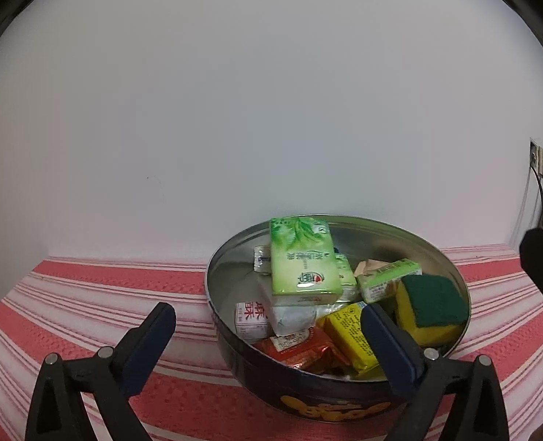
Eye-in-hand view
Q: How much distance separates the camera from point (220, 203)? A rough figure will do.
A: Looks like 30 cm.
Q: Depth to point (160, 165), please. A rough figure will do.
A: I'd estimate 27 cm.
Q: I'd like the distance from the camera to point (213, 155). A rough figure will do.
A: Estimated at 27 cm.
